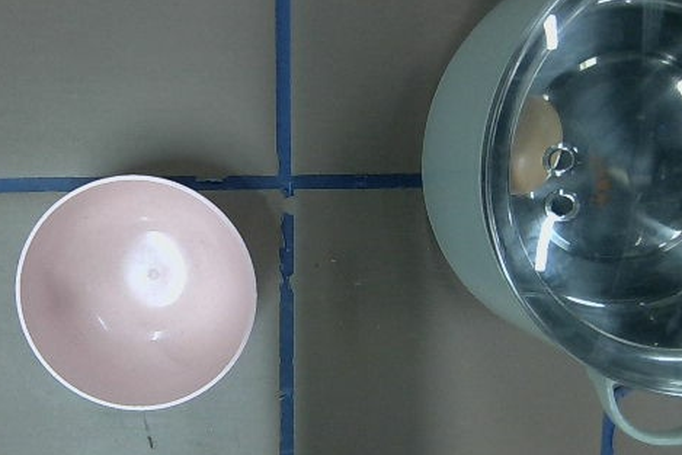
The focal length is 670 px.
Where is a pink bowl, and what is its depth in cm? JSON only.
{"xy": [134, 287], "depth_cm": 47.3}
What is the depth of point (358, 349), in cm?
48.8
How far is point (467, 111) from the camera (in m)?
0.37
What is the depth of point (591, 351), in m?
0.36
